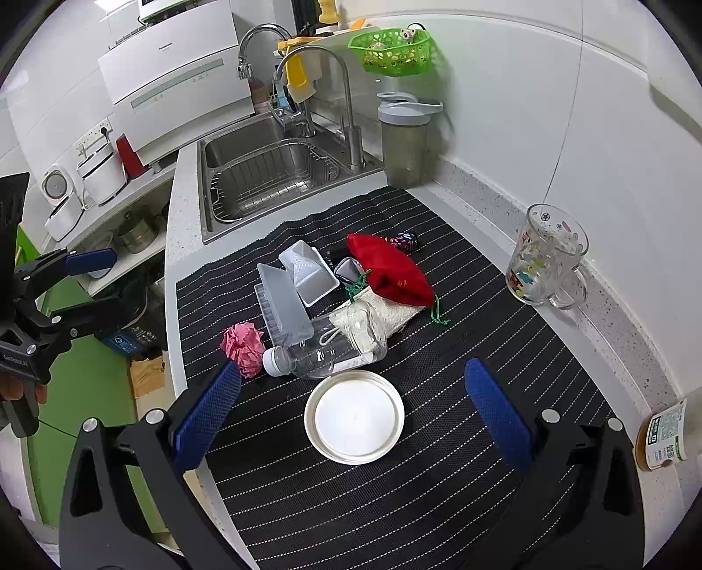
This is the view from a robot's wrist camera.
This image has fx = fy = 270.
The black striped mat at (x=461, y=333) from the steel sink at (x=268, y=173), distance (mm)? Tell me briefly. Looks like 695 mm.
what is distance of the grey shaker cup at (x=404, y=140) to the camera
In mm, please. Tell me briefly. I'd estimate 400 mm.
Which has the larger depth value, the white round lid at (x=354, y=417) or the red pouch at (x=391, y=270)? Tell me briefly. Probably the red pouch.
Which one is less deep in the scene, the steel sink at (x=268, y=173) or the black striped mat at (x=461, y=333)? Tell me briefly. The black striped mat sits closer.
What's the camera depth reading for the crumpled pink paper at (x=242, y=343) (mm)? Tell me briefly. Estimated at 278 mm.
